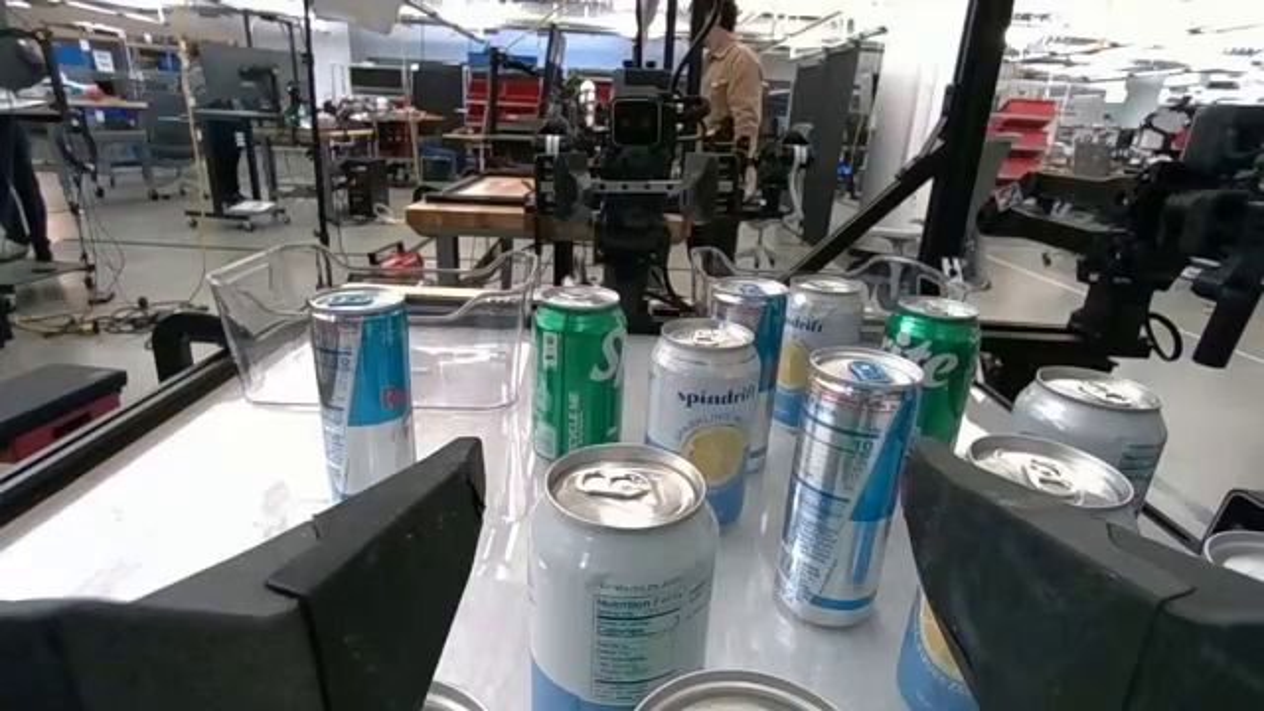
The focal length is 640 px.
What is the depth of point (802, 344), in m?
0.509
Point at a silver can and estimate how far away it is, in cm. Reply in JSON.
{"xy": [623, 573], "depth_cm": 20.1}
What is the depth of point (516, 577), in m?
0.358
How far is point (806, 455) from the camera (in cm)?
31.1
